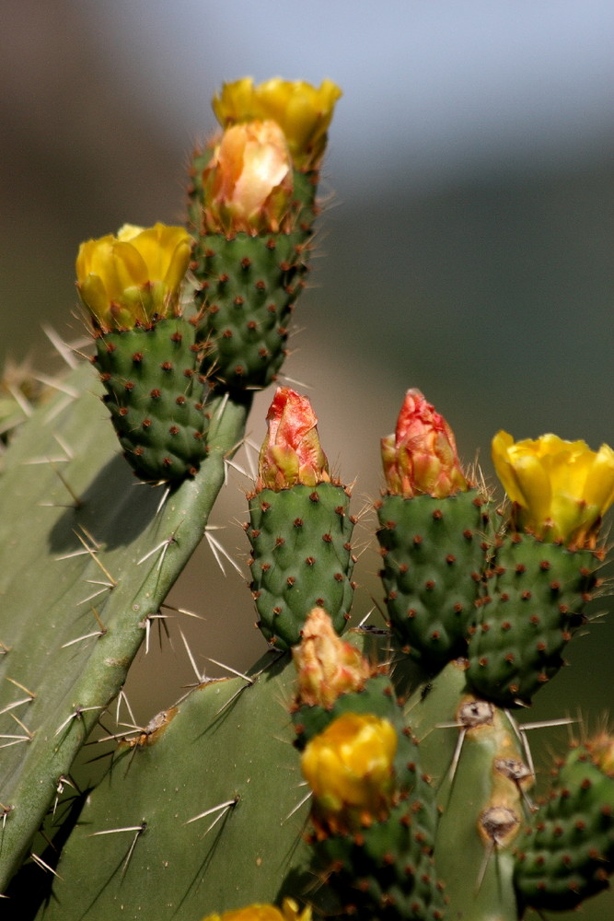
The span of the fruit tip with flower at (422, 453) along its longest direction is 36mm.
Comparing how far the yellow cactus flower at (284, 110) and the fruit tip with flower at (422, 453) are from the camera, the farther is the yellow cactus flower.
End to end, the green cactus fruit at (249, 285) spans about 82mm.
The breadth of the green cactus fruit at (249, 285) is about 38mm.
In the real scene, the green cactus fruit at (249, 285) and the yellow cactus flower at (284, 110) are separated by 73mm, point to point.
